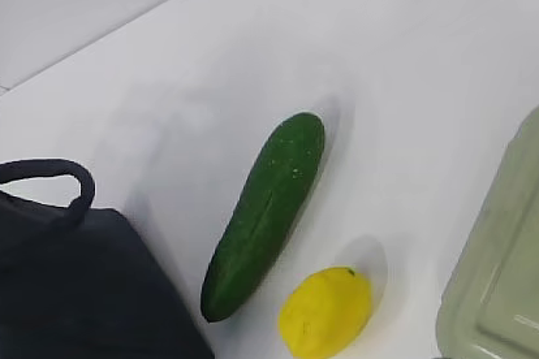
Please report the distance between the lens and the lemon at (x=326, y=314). 378 millimetres
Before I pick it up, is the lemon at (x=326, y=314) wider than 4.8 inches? No
